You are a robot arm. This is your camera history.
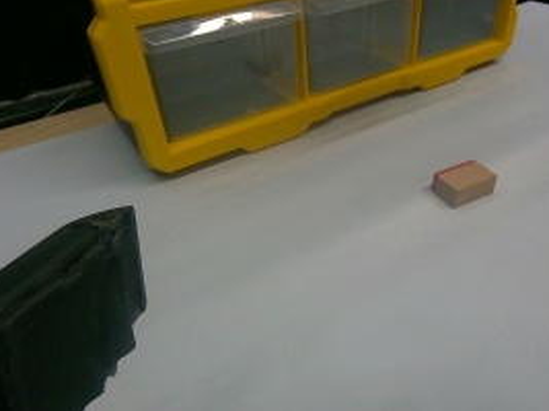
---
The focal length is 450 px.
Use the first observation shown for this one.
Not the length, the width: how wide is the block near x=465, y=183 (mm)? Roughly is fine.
~27 millimeters
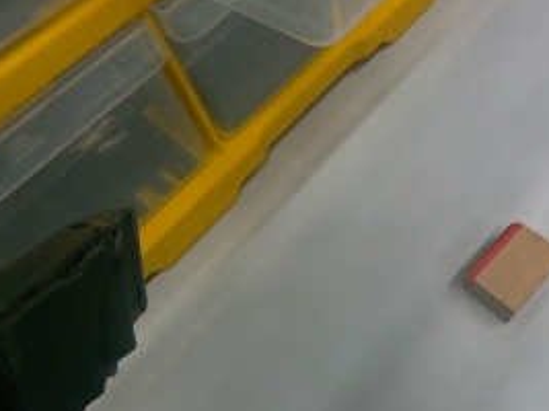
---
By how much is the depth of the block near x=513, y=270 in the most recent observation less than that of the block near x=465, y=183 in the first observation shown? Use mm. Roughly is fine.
109 millimeters
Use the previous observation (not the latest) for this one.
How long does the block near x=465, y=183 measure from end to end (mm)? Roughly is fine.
~42 millimeters
